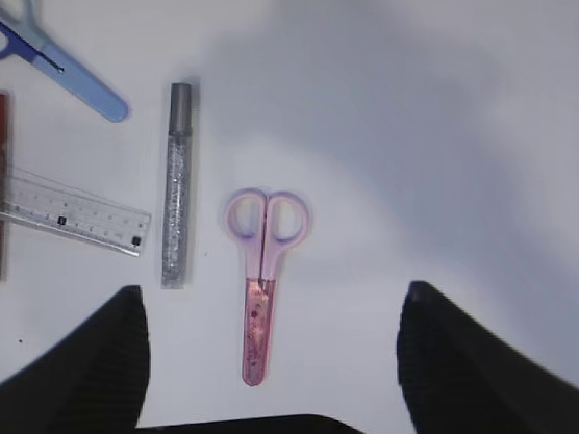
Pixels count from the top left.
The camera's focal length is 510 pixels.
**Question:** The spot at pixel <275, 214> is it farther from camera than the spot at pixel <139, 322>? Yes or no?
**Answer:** Yes.

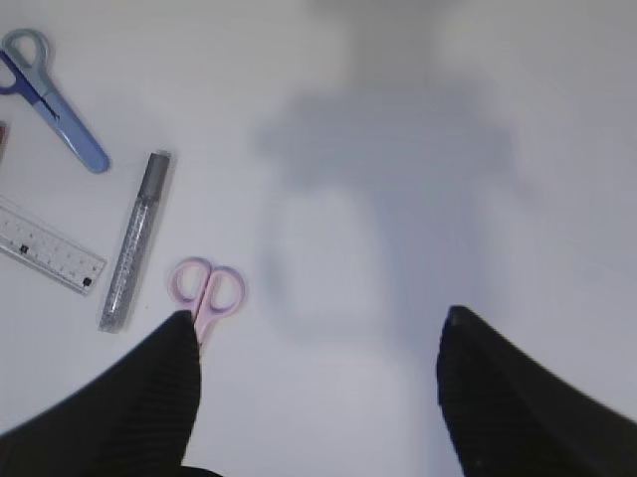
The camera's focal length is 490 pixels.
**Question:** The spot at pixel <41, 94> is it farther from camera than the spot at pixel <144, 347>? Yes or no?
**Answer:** Yes.

